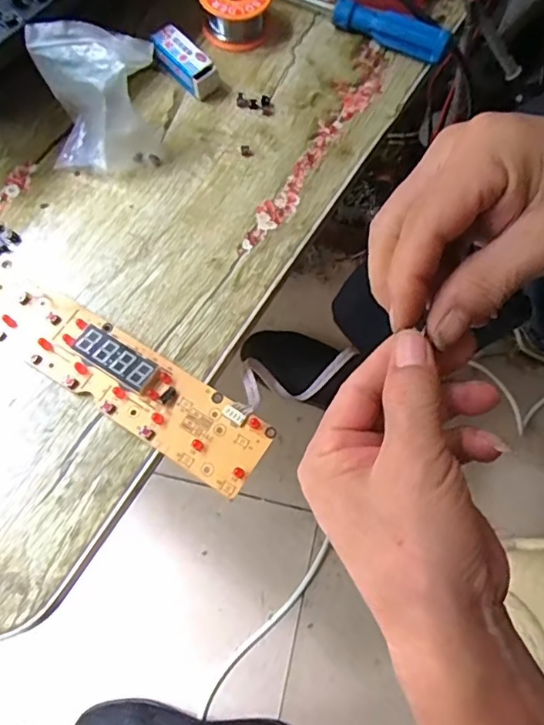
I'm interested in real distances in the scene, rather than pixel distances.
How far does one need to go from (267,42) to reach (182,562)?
611 mm

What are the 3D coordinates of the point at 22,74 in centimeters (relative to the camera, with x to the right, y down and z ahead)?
(-17.0, -19.7, 37.4)

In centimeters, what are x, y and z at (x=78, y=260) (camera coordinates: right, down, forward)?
(-12.6, -6.6, 35.6)

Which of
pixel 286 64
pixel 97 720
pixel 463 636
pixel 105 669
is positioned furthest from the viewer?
pixel 105 669

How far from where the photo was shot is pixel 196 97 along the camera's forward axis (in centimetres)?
40.1

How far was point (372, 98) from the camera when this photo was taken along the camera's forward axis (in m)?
0.408

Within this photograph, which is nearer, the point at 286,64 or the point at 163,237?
the point at 163,237

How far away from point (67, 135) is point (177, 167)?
79 mm

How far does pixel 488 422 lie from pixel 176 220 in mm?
624

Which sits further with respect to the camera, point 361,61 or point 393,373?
point 361,61

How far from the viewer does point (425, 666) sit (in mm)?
209

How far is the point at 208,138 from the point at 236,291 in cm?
12.4

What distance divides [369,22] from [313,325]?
0.479m

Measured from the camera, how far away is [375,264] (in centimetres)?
26.2

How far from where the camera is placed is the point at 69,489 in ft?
1.007

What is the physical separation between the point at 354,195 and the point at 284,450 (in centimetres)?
39.8

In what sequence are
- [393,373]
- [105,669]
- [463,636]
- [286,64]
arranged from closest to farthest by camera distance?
1. [463,636]
2. [393,373]
3. [286,64]
4. [105,669]

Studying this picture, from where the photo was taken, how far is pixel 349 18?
0.421m

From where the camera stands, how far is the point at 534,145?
0.223m

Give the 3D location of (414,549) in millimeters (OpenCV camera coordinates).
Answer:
(55, 73, 213)

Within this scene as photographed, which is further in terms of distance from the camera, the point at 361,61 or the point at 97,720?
the point at 97,720

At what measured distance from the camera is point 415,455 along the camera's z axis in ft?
0.721

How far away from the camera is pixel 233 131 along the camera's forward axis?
39.0 centimetres
